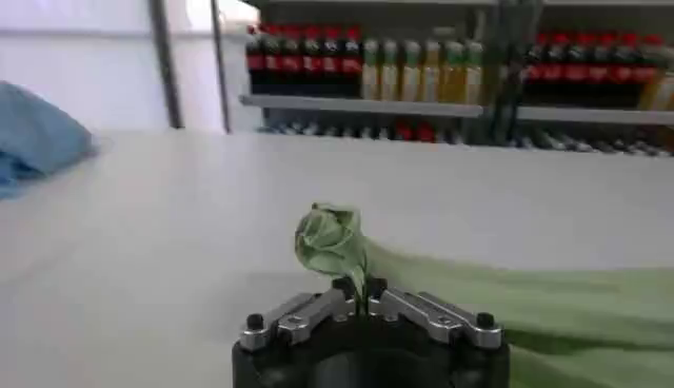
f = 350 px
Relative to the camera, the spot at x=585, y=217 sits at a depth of 38 cm.
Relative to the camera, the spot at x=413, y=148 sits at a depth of 58 cm.
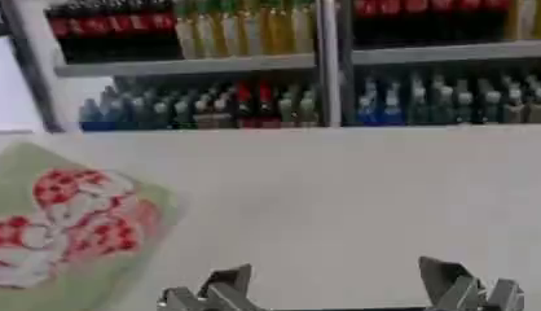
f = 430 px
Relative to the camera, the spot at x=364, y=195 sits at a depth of 45 cm.
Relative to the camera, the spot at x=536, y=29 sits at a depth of 112 cm.
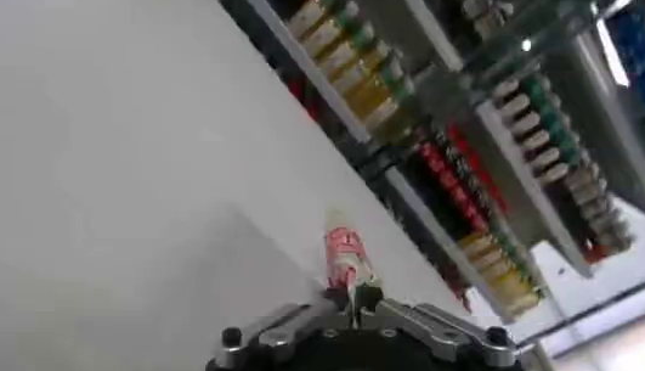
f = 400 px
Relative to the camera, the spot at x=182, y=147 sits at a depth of 26 cm.
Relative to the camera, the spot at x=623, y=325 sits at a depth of 237 cm.
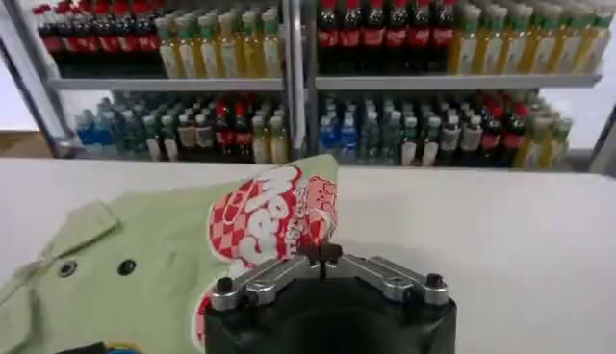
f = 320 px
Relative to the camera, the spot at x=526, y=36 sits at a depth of 96 cm.
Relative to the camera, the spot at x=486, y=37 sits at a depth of 97 cm.
